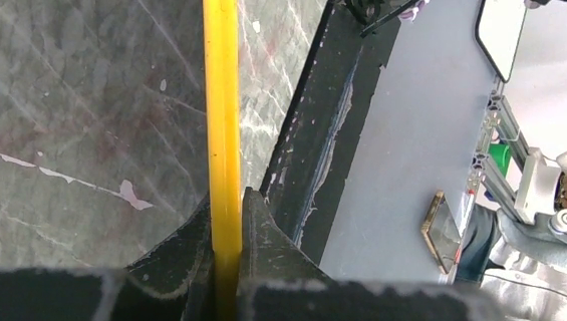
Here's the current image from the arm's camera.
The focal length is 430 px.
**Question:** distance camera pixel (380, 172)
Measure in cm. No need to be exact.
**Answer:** roughly 56cm

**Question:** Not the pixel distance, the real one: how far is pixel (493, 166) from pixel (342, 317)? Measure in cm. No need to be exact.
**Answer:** roughly 96cm

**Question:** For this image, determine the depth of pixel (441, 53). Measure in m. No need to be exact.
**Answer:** roughly 0.65m

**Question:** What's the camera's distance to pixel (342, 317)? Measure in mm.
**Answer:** roughly 33mm

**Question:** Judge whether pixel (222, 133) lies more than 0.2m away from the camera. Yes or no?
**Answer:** no

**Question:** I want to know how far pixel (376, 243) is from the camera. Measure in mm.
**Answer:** roughly 583mm

